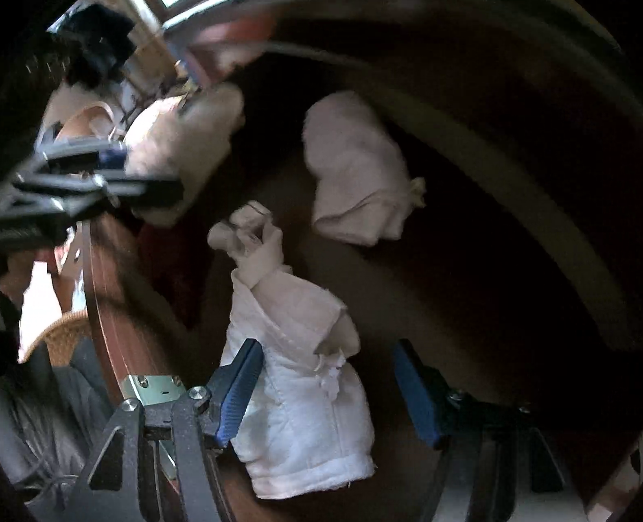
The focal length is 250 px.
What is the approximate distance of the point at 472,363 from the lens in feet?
0.372

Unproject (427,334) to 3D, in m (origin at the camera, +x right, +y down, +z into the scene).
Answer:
(0.060, 0.041, 0.128)

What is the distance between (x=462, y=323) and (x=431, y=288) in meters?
0.028

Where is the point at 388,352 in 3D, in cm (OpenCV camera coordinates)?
(3.8, 5.1, 13.1)

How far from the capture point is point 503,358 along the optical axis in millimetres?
108

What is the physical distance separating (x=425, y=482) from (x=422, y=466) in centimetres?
1.3

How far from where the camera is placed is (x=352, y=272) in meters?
0.150

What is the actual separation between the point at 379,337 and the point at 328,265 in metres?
0.054

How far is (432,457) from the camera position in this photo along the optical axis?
10.0cm

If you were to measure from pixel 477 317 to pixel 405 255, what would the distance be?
0.190 ft

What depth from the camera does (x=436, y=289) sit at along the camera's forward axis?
0.439 ft

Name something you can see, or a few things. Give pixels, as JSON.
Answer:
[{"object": "sock", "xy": [180, 145]}, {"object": "white garment", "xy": [298, 405]}, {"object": "wicker basket", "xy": [66, 335]}]

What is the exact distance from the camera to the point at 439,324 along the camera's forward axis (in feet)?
0.418

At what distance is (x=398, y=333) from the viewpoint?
0.133 meters

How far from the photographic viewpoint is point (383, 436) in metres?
0.114
